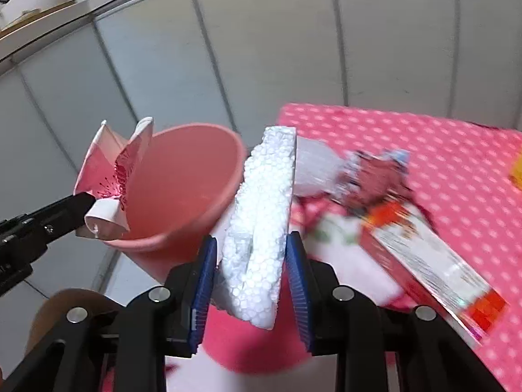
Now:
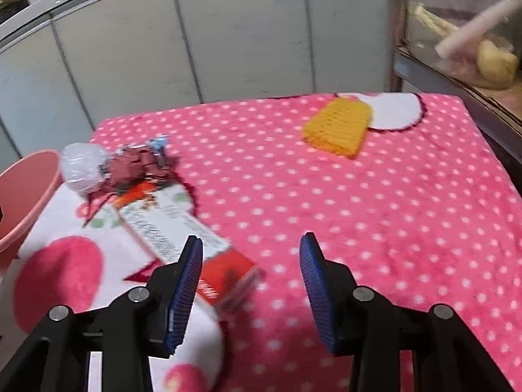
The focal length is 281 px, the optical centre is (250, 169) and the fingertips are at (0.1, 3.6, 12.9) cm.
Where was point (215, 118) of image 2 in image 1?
[428, 133]
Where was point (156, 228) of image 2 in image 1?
[424, 262]
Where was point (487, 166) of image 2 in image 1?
out of view
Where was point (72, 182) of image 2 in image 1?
[295, 184]
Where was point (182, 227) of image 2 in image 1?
[449, 262]
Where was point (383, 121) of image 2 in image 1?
out of view
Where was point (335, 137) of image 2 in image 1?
out of view
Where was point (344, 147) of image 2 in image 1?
out of view
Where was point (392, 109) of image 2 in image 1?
out of view
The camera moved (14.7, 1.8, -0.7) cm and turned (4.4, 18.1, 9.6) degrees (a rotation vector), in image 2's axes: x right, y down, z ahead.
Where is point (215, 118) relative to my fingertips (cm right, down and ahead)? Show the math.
In image 1: (428, 133)
Lens distortion: too large to triangulate
Depth ~ 34.1 cm
Right of the camera = (x - centre x) * depth / focal length = (215 - 250) * 34.1 / 281 = -4.2 cm
Down from the camera = (y - centre y) * depth / focal length = (118 - 169) * 34.1 / 281 = -6.2 cm
Offset = (right, down, depth) - fingertips = (-4.2, -6.2, 34.1) - (0.1, 3.6, 12.9) = (-4.3, -9.8, 21.2) cm
Between the fingers? no
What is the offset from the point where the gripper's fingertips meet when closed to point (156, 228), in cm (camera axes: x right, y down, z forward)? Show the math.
In image 1: (424, 262)
Lens distortion: too large to triangulate
Depth ~ 19.7 cm
Right of the camera ~ -7.0 cm
Down from the camera ~ 4.4 cm
Offset = (right, down, depth) - fingertips = (-7.0, 4.4, 19.7) - (0.1, 3.6, 12.9) = (-7.1, 0.8, 6.8) cm
Between the fingers? no
